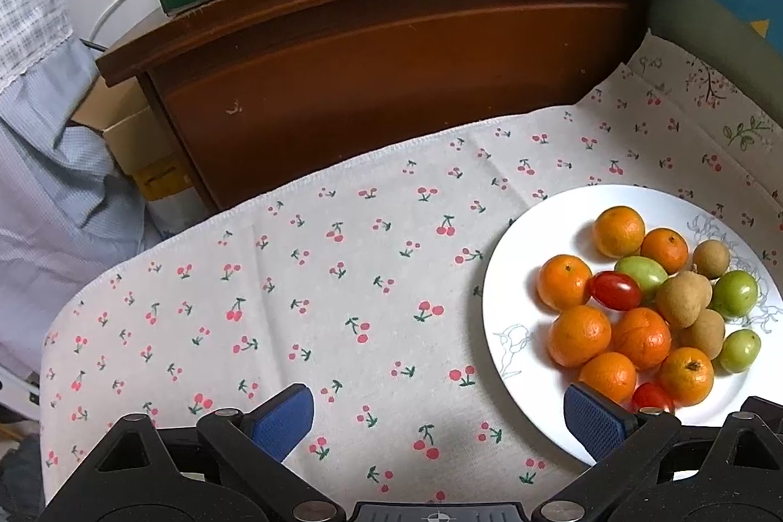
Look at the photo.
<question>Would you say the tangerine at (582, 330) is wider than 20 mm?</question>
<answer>yes</answer>
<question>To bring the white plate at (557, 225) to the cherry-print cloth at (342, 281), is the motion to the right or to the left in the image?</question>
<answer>left</answer>
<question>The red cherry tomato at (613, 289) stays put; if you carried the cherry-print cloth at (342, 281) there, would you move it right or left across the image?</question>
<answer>right</answer>
